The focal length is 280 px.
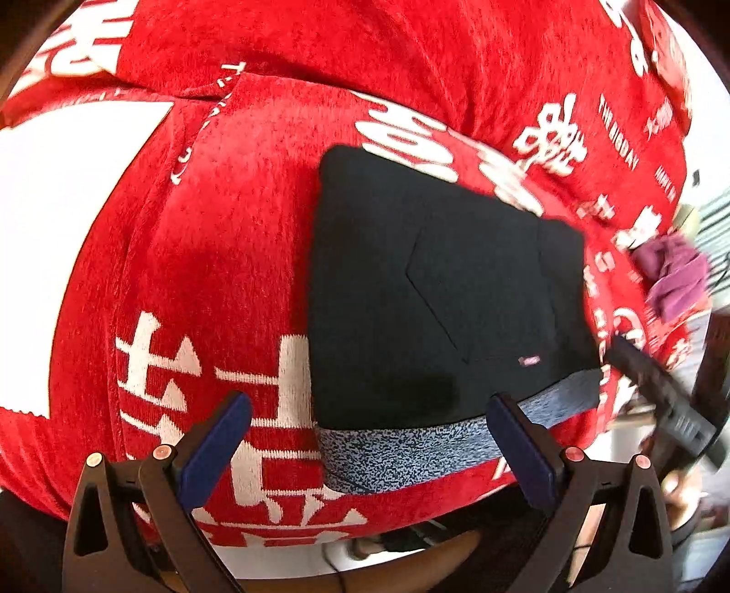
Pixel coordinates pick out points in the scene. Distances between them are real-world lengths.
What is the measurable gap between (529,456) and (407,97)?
17.38 inches

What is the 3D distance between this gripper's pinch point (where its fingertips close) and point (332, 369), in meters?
0.019

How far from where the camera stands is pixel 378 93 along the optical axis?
12.51 inches

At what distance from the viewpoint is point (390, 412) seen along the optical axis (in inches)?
5.01

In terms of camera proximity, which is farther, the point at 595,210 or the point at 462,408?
the point at 595,210

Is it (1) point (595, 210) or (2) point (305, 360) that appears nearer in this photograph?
(2) point (305, 360)

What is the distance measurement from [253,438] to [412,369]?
0.102 m

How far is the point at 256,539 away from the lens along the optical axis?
5.81 inches

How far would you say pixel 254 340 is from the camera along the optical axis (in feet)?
0.530

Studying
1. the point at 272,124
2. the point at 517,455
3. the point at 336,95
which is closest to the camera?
the point at 517,455

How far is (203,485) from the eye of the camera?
6.6cm

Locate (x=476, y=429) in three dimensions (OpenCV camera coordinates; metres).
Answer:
(0.057, 0.061, 0.131)

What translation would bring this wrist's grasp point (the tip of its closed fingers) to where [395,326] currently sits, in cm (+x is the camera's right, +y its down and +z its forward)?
(1.5, -2.7, 1.0)

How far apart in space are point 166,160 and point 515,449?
333mm

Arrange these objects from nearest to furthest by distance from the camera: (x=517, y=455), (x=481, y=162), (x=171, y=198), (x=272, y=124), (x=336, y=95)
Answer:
(x=517, y=455)
(x=171, y=198)
(x=272, y=124)
(x=336, y=95)
(x=481, y=162)

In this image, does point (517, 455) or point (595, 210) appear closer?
point (517, 455)

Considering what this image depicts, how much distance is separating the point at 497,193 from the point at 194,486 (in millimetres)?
427

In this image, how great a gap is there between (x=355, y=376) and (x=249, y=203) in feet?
0.519

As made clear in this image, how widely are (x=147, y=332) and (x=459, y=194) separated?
235mm

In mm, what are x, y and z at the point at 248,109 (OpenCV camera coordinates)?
(-141, -242, 253)

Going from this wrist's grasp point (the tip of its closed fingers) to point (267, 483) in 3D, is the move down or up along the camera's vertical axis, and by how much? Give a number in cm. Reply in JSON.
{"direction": "down", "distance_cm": 7.3}

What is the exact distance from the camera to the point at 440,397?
0.133m

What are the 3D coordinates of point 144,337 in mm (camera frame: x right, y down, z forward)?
(-145, 17, 142)

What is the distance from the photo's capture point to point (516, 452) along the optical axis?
81 millimetres

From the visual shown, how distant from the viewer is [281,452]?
0.150 metres

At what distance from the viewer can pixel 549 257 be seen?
20.1 cm

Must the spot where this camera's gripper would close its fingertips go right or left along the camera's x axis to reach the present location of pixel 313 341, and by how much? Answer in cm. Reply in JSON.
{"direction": "left", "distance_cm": 2.8}
